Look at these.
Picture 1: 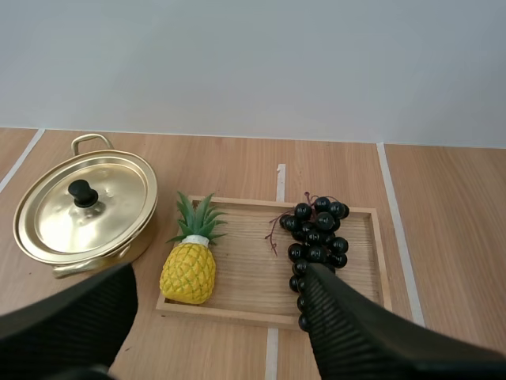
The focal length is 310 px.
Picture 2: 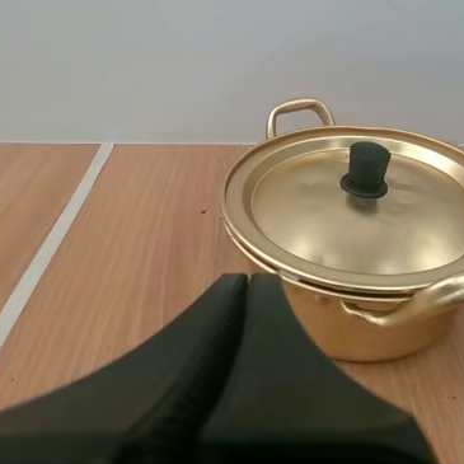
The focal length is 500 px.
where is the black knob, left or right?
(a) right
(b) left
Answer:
a
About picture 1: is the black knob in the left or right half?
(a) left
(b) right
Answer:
a
